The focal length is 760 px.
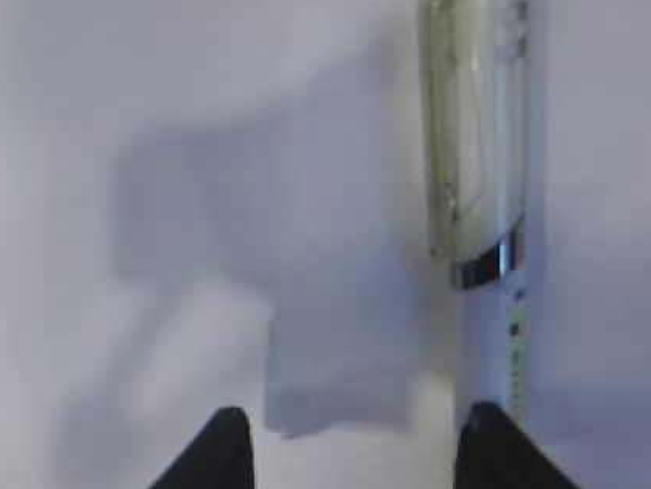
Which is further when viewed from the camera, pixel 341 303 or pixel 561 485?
pixel 341 303

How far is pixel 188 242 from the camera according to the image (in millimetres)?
133

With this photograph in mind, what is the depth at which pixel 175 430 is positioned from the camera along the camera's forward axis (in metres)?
0.138

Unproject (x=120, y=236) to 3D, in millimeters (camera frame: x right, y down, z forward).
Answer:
(-35, -1, 134)

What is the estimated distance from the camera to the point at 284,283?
13.1cm

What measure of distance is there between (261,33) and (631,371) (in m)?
0.082

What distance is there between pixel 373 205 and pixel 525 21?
37mm

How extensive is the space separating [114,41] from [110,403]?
2.48 inches

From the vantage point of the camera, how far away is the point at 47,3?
131mm

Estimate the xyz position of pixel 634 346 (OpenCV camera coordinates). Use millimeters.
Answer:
(51, 17, 124)

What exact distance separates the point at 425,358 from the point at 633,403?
0.035 meters

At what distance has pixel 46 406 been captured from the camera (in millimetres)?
141

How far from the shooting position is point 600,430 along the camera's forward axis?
0.415ft

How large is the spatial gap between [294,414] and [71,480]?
0.145 ft

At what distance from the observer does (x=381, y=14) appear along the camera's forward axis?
0.122m

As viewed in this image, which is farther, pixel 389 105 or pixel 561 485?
pixel 389 105

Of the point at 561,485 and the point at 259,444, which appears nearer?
the point at 561,485

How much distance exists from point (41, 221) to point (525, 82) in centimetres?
8.5

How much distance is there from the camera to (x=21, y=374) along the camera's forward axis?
0.141m

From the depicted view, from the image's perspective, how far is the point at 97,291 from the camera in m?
0.137

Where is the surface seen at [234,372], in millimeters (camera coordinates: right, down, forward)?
(-16, 23, 135)
